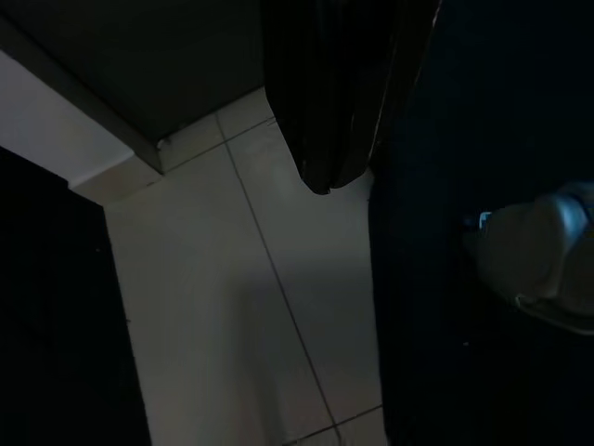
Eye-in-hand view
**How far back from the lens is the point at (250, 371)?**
About 679 millimetres

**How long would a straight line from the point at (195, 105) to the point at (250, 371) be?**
About 582 millimetres

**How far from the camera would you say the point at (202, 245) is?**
About 787 millimetres

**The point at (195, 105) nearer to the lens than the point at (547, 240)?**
No

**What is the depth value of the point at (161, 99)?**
About 786 millimetres

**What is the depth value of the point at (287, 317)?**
About 696 millimetres

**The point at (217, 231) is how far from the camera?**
About 788 millimetres

